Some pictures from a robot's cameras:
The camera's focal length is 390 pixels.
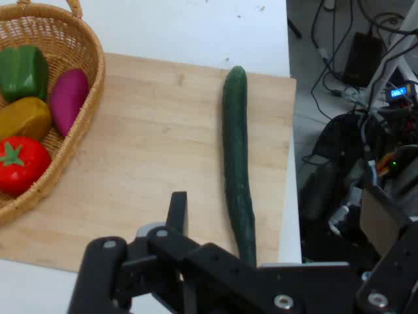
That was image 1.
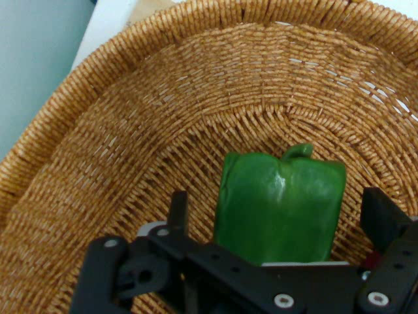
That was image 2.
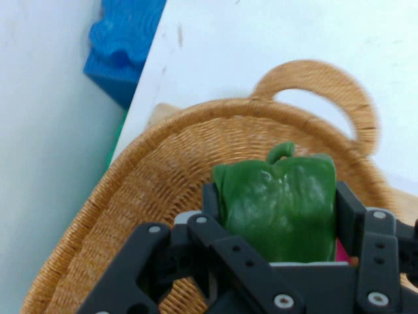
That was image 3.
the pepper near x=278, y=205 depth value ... 0.170 m
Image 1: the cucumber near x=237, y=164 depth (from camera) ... 0.556 m
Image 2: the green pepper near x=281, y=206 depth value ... 0.184 m
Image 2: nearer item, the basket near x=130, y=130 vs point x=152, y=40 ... Point x=152, y=40
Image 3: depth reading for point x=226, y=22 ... 0.479 m
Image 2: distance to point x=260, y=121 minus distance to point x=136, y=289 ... 0.129 m
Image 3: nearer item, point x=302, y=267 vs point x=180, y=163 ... Point x=302, y=267
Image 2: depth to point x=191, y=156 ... 0.260 m
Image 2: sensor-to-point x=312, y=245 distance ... 0.183 m
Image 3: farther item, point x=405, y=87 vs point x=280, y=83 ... Point x=405, y=87
